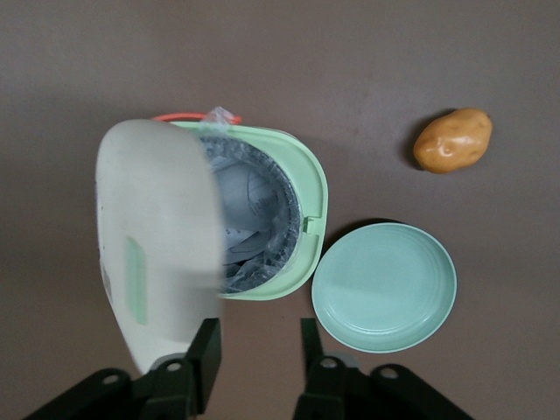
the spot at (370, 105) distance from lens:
0.430 meters
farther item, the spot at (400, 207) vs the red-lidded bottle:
not in view
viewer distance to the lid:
0.183 meters
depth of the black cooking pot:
can't see any black cooking pot
